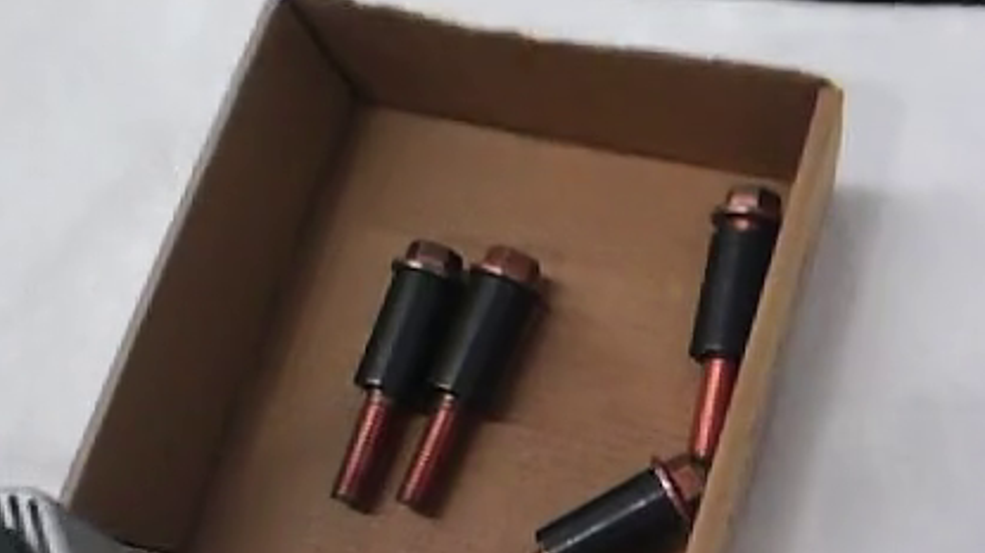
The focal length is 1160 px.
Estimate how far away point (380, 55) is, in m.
0.339
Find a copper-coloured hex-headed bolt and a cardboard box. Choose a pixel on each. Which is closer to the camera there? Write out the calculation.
Copper-coloured hex-headed bolt: pixel (634, 520), depth: about 29.8 cm
Cardboard box: pixel (376, 129), depth: about 36.0 cm
Depths: 29.8 < 36.0
Closer to the camera: copper-coloured hex-headed bolt
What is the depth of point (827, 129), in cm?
28.7
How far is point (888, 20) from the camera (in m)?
0.355
